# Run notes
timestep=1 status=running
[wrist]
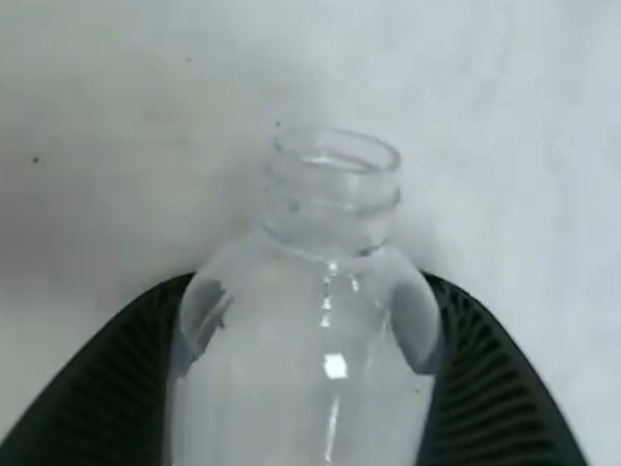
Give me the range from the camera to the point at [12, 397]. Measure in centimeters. 15.5 cm
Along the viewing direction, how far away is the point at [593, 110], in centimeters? 13.0 cm
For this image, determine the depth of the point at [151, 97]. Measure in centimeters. 12.8 cm
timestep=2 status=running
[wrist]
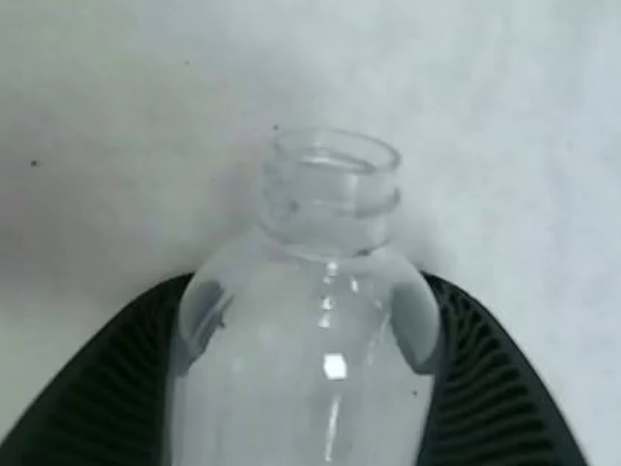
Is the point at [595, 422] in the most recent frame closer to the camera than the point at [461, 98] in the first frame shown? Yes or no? no
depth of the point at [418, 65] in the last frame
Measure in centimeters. 12.7 cm
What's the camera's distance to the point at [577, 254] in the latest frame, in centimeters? 14.2 cm
